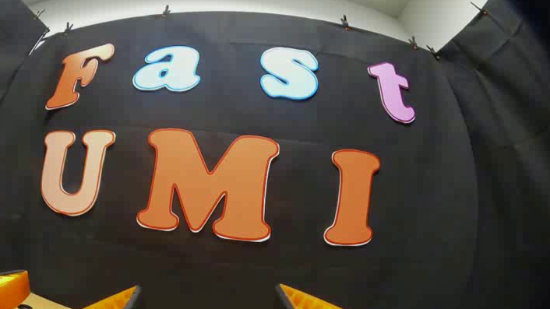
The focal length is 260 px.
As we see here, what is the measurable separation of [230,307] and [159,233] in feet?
1.009

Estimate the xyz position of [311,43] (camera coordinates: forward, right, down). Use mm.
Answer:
(835, 160, -465)

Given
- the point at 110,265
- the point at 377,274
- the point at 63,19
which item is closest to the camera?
the point at 110,265

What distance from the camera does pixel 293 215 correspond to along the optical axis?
2.026 feet

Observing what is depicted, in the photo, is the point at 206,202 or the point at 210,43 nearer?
the point at 206,202

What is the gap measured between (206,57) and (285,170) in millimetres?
485

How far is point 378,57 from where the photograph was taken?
86.9 centimetres

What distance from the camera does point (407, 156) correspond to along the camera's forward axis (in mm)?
728

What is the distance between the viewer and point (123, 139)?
23.85 inches

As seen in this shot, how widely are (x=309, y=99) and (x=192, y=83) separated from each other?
354 millimetres

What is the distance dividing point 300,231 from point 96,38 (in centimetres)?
110.0

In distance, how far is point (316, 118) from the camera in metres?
0.711

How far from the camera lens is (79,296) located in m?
0.447

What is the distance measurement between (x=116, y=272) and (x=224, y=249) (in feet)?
1.063

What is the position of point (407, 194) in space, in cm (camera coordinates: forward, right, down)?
(69.0, 42.2, 12.3)

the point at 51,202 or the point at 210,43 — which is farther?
the point at 210,43

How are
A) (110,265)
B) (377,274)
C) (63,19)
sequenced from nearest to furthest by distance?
(110,265) → (377,274) → (63,19)

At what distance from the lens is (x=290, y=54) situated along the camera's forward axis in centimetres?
79.7

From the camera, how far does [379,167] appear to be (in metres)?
0.695

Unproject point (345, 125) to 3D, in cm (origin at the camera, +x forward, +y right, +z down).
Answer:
(71.9, 21.4, -9.9)

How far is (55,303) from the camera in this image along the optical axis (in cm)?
41.5

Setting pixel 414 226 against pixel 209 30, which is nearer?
pixel 414 226

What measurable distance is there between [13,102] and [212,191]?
0.927 metres
